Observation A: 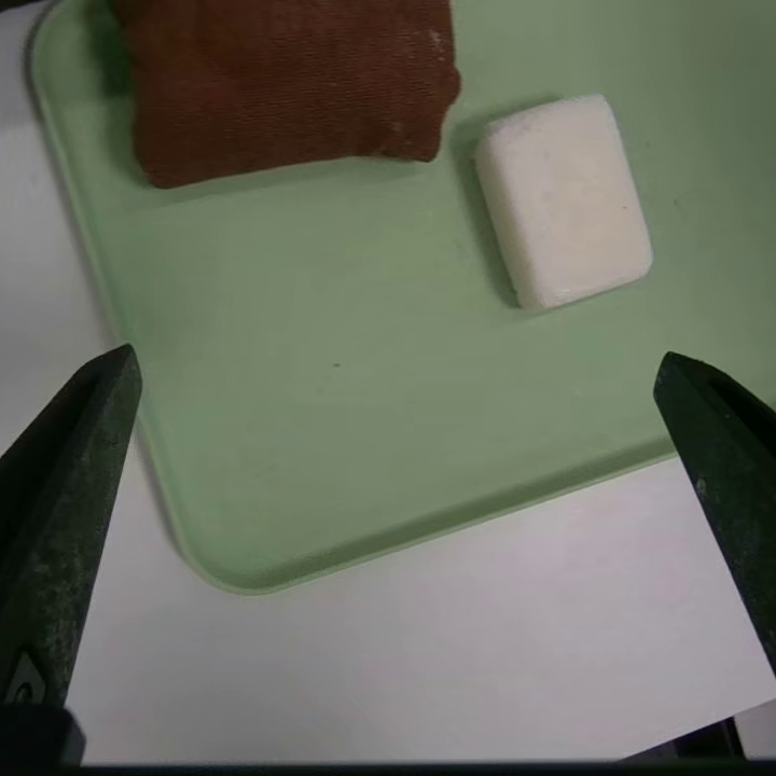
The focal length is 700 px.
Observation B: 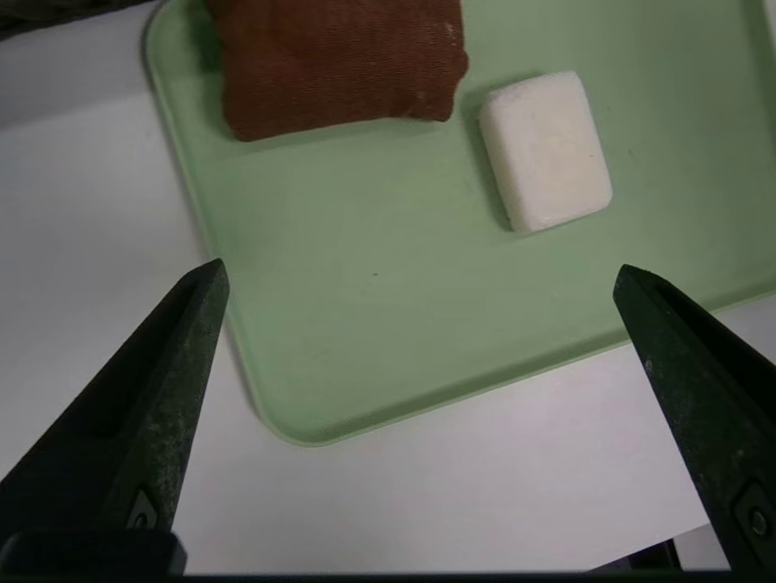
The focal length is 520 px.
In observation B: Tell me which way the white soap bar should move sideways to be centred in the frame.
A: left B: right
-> A
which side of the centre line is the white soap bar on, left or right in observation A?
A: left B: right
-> B
